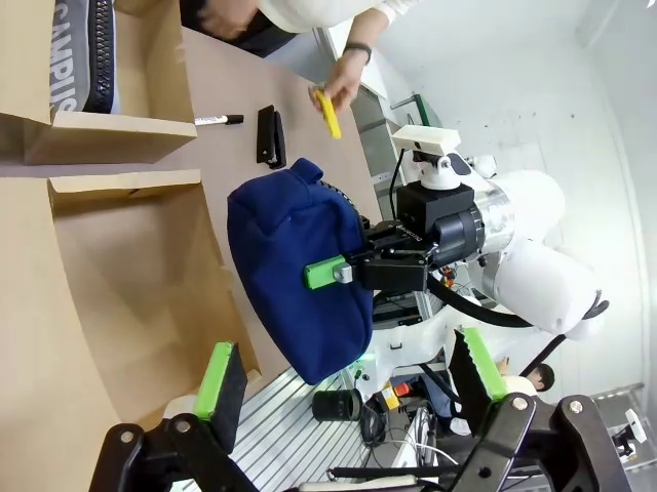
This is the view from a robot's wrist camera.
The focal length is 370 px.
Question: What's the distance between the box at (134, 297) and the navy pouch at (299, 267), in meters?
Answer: 0.21 meters

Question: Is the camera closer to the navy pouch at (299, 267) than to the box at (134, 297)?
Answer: yep

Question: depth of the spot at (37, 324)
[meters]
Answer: 0.20 meters

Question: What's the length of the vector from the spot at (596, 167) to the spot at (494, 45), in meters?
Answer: 1.56 meters

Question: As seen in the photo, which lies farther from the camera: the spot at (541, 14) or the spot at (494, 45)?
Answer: the spot at (494, 45)

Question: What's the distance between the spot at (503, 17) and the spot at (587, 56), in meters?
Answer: 1.00 meters

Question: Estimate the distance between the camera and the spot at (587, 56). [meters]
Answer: 2.68 meters

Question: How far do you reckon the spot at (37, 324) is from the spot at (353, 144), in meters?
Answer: 1.00 meters

